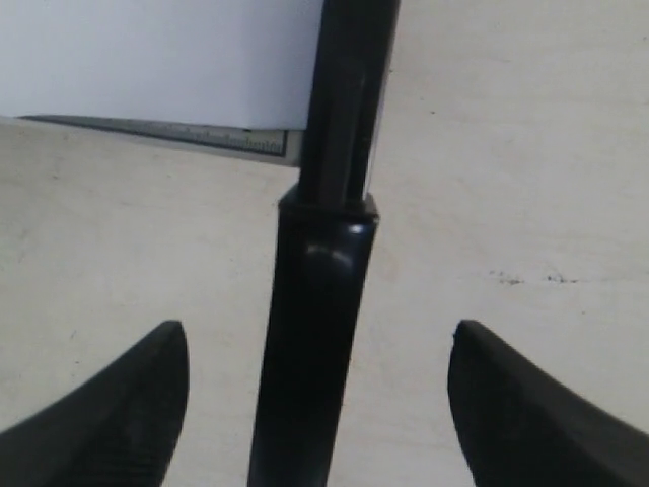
**Question:** What depth would a depth sensor at the camera report for point (x=175, y=218)?
a. 179 mm
b. 361 mm
**Answer:** a

**Question:** I'd like the distance from the camera to point (x=494, y=319).
a. 178 mm
b. 280 mm
c. 113 mm
d. 440 mm
**Answer:** a

**Question:** For this image, determine the depth of point (x=409, y=208).
a. 91 mm
b. 49 mm
c. 319 mm
d. 170 mm
**Answer:** d

**Question:** How far from point (x=175, y=218) is point (x=409, y=208)?
a. 82 mm
b. 126 mm
c. 192 mm
**Answer:** a

